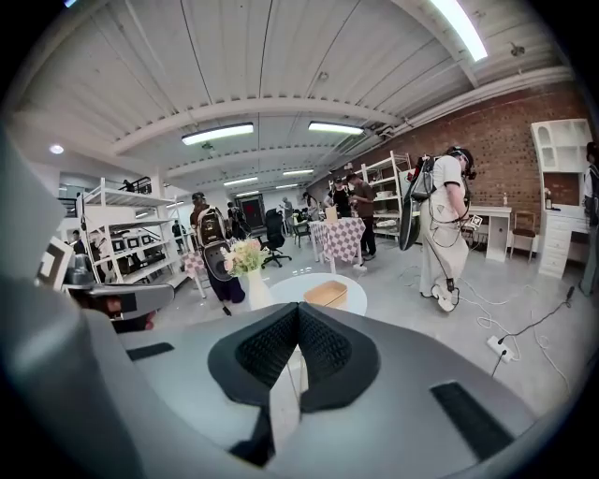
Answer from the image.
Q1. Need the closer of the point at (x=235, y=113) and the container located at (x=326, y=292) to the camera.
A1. The container located at (x=326, y=292).

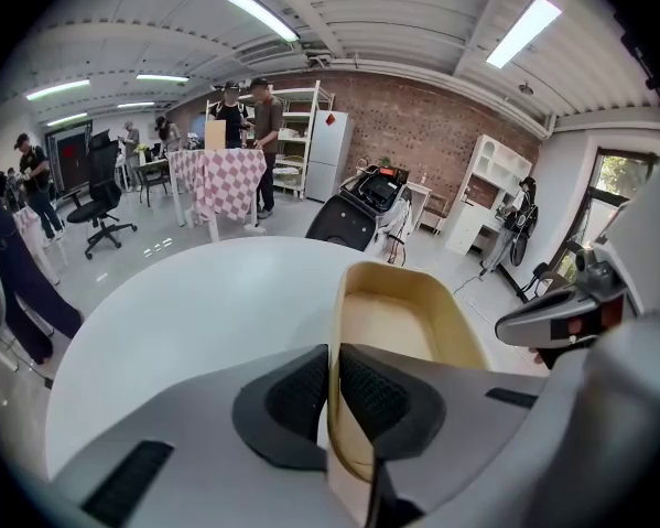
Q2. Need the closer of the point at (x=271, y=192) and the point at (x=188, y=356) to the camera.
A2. The point at (x=188, y=356).

